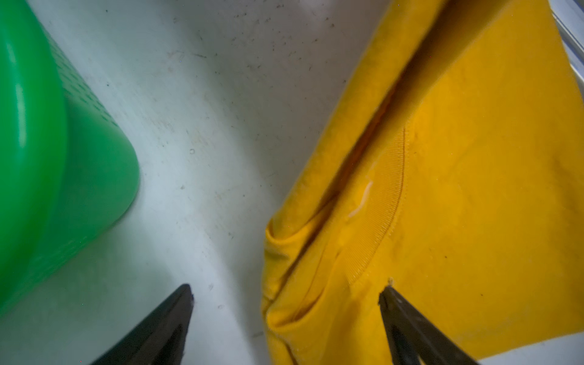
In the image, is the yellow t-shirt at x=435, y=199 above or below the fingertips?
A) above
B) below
A
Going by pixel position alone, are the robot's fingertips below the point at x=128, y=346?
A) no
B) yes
A
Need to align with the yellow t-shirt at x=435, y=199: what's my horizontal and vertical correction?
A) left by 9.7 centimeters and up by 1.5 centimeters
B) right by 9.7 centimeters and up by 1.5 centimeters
B
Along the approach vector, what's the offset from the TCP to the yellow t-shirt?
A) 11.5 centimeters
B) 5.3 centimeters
B
